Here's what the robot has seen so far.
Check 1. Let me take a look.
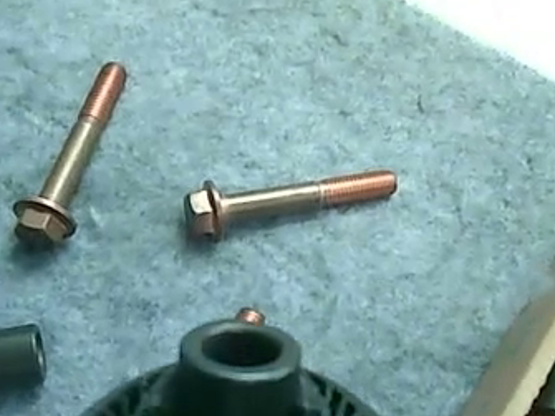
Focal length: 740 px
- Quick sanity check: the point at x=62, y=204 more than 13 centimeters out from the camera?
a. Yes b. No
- a
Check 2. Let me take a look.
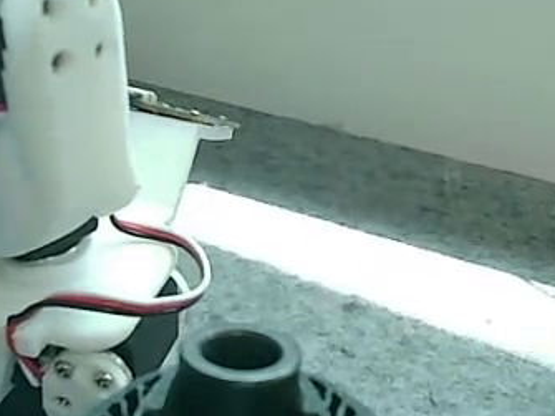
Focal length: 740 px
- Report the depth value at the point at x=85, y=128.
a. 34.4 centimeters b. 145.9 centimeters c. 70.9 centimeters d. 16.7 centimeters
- d
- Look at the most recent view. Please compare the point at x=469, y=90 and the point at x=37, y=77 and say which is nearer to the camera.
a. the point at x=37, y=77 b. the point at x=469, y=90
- a
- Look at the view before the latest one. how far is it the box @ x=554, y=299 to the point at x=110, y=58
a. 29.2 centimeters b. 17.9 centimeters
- b
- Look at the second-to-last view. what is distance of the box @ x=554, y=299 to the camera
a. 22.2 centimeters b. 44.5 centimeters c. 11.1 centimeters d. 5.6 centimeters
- a
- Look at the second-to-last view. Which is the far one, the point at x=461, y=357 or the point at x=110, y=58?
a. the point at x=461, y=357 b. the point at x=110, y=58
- b
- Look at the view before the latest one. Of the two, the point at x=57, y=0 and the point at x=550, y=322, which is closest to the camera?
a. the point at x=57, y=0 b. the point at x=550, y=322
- b
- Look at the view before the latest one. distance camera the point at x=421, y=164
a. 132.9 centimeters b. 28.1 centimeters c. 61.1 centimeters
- b
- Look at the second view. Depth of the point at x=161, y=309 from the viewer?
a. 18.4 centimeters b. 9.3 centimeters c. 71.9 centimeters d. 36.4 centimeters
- a
